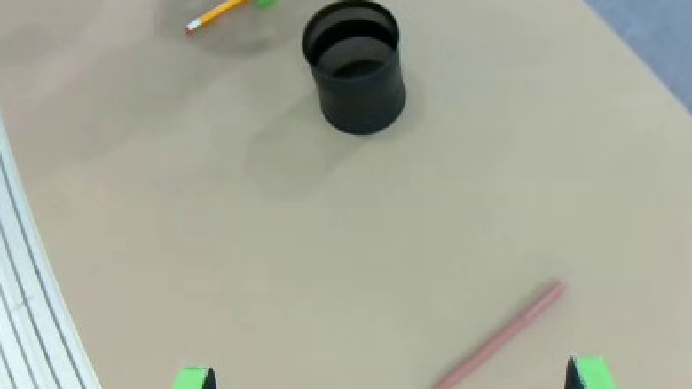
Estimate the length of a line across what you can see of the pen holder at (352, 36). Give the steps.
Real size ≈ 12.2 cm
Edges: (346, 0), (360, 134)
Size in pixels = sqrt((360 - 346)^2 + (134 - 0)^2) = 135 px
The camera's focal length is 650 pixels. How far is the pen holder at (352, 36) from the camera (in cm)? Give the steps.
Depth = focal length * real size / size in pixels = 650 * 12.2 / 135 = 58.7 cm
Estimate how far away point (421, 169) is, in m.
0.58
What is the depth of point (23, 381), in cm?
66.9
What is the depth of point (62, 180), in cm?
61.0
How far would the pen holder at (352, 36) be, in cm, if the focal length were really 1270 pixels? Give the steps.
Depth = focal length * real size / size in pixels = 1270 * 12.2 / 135 = 114.8 cm
